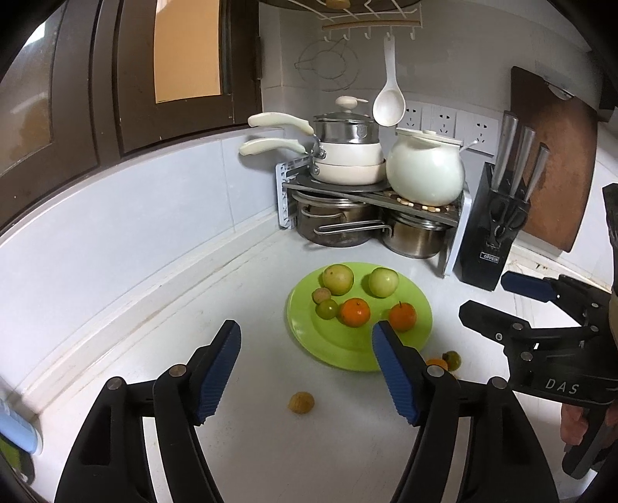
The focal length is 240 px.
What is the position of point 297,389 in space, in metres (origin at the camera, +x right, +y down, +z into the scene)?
(-0.011, 0.153, 0.259)

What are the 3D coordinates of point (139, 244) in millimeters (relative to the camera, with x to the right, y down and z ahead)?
(-269, -29, 312)

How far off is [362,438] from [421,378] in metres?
0.201

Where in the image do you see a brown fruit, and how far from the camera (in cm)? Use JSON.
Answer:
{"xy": [301, 402], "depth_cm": 22.4}

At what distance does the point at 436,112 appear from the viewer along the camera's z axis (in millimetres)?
412

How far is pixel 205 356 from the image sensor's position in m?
0.082

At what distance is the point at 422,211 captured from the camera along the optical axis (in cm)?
37.2

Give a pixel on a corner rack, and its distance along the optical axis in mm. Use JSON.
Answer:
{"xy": [372, 197], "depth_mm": 422}

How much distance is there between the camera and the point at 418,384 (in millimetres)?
67

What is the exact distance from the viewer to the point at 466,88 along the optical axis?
333 millimetres

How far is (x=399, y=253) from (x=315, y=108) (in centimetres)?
39.5

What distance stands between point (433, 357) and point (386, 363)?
253mm

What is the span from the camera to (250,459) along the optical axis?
183 mm

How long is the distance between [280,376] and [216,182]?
0.352m

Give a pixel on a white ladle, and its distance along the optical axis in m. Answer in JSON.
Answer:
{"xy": [388, 105], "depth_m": 0.385}

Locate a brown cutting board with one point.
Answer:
[556,155]

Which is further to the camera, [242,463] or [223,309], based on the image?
[223,309]

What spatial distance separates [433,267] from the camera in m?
0.448

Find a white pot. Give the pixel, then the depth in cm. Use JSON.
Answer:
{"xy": [425, 170], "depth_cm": 33.4}

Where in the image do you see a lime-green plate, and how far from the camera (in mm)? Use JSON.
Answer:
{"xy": [421, 310], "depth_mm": 332}

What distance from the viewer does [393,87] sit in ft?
1.194

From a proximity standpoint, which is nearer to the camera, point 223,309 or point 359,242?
point 223,309

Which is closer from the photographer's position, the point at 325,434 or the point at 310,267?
the point at 325,434
